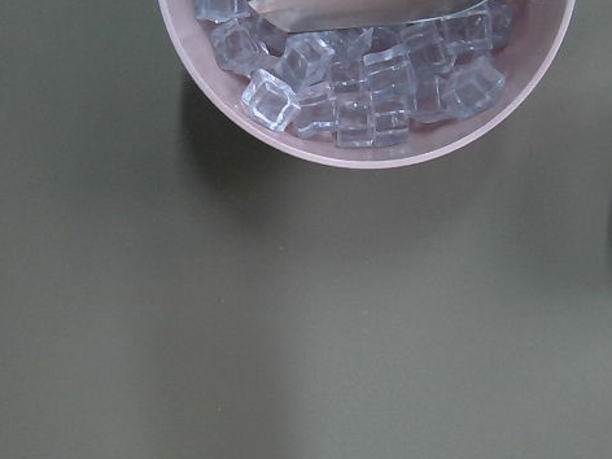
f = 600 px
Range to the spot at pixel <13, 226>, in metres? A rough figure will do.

It's roughly 0.39 metres from the lens.

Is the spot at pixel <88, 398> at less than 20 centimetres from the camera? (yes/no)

no

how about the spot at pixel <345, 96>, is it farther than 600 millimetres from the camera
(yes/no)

no

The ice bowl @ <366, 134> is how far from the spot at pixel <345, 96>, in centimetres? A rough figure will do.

The distance is about 2 centimetres.

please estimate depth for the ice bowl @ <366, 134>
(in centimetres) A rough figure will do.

I'd say 33 centimetres.

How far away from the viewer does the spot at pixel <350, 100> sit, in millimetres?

I'd say 324 millimetres.

